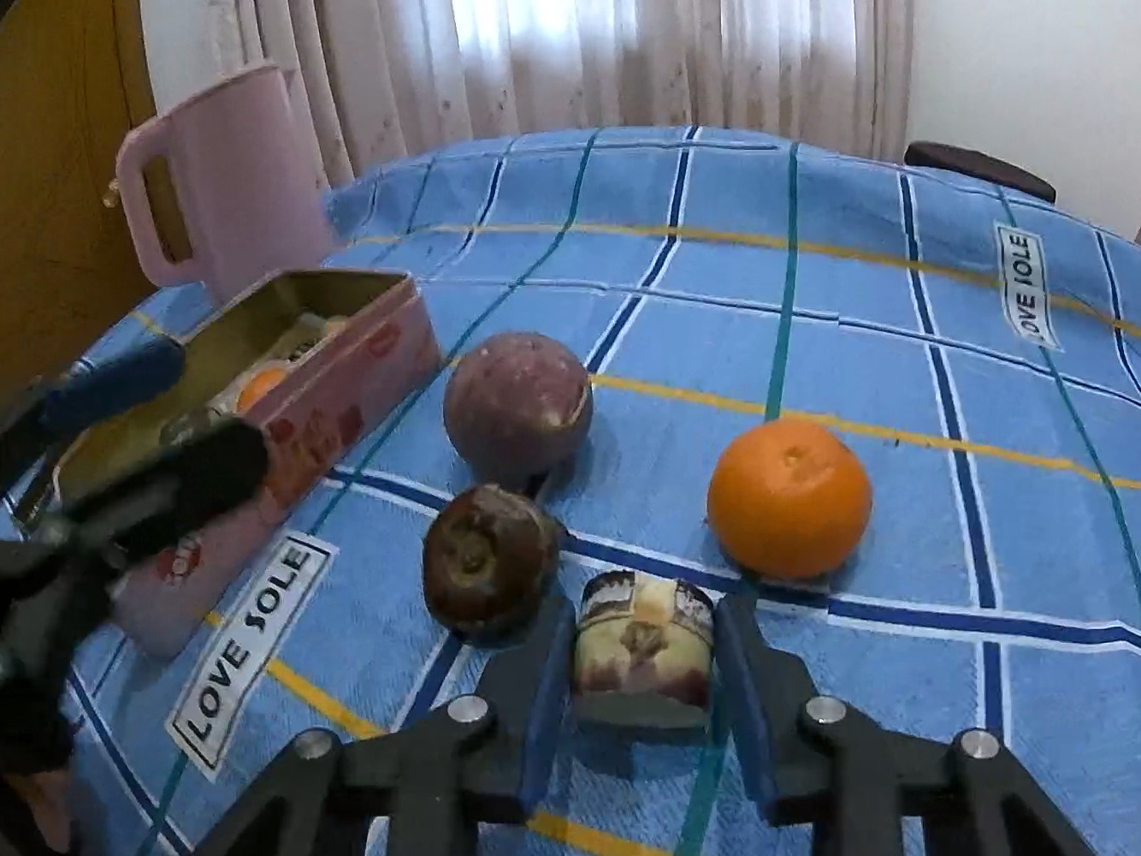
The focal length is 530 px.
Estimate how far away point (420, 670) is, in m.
0.13
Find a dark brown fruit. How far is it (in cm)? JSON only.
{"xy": [486, 561], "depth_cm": 13.3}
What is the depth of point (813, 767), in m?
0.07
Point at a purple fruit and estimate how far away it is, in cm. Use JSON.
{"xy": [520, 407], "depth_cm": 15.6}
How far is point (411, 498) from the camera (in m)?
0.18
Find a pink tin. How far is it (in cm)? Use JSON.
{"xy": [328, 398], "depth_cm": 18.6}
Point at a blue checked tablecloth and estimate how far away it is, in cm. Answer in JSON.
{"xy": [849, 295], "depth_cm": 25.9}
